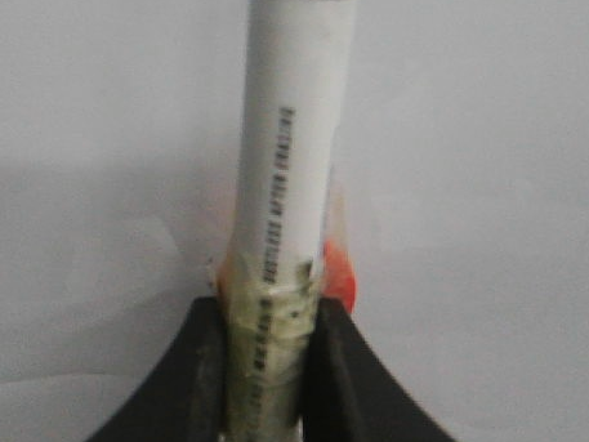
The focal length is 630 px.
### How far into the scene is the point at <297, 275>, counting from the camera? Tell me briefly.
About 9.2 cm from the camera.

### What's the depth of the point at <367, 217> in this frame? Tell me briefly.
That's 16.1 cm.

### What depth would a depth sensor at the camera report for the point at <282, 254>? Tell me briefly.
About 9.0 cm.

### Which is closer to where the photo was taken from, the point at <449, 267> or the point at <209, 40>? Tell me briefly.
The point at <209, 40>, by the look of it.

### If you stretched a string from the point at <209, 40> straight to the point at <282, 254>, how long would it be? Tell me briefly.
Just about 7.0 cm.

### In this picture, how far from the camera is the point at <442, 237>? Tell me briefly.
I'd estimate 16.5 cm.

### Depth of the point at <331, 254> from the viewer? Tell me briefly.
I'd estimate 16.3 cm.

